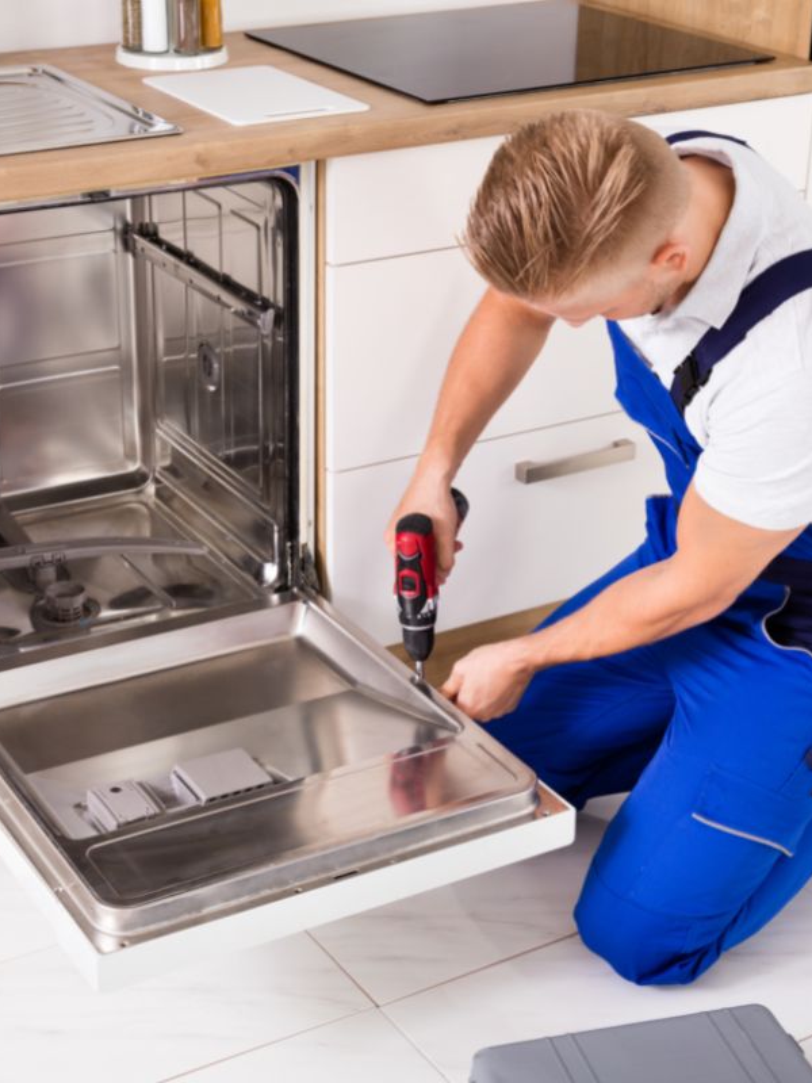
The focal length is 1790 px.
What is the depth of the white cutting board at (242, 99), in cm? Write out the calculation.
Opposite edges: (143, 82), (368, 108)
Real span: about 27.1 cm
Span in the image = sqrt((368 - 143)^2 + (108 - 82)^2) = 226 px
Distance from the camera = focal length * real span / span in the image = 1790 * 27.1 / 226 = 214.6 cm
